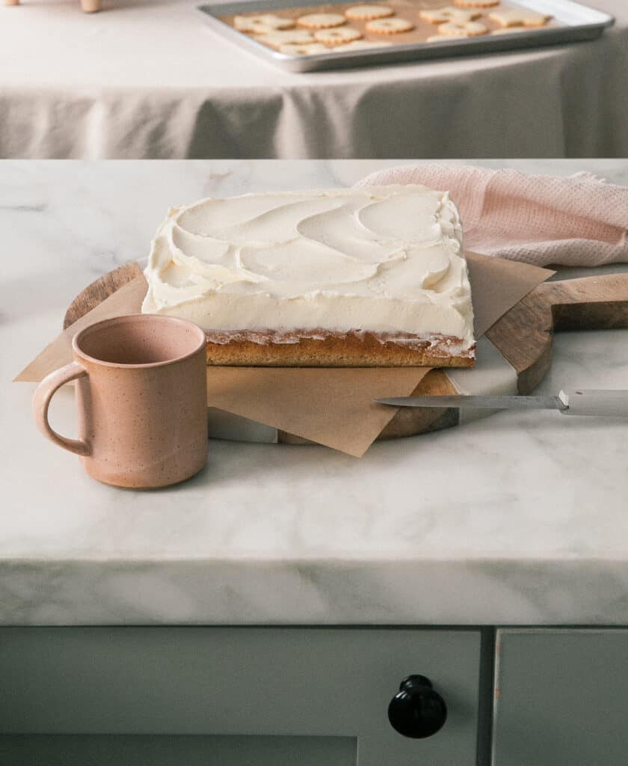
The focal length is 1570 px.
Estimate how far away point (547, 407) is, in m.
1.05
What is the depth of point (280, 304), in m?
1.10
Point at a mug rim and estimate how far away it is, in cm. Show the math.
Position in the image: (140, 320)
Opposite edges: (72, 345), (205, 336)
Size in pixels = √((205 − 72)² + (345 − 336)²) = 133 px
Physical size ≈ 8.4 cm
Depth = focal length × physical size ÷ size in pixels = 1570 × 8.4 ÷ 133 = 99.2 cm
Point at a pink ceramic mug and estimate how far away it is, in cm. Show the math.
Position in the image: (135, 400)
Opposite edges: (134, 314), (137, 487)
Size in pixels = √((137 − 134)² + (487 − 314)²) = 173 px
Physical size ≈ 10.6 cm
Depth = focal length × physical size ÷ size in pixels = 1570 × 10.6 ÷ 173 = 96.2 cm
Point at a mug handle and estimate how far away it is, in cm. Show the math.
Position in the image: (45, 402)
Opposite edges: (55, 370), (64, 449)
Size in pixels = √((64 − 55)² + (449 − 370)²) = 80 px
Physical size ≈ 4.8 cm
Depth = focal length × physical size ÷ size in pixels = 1570 × 4.8 ÷ 80 = 94.2 cm
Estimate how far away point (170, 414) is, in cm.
95.5
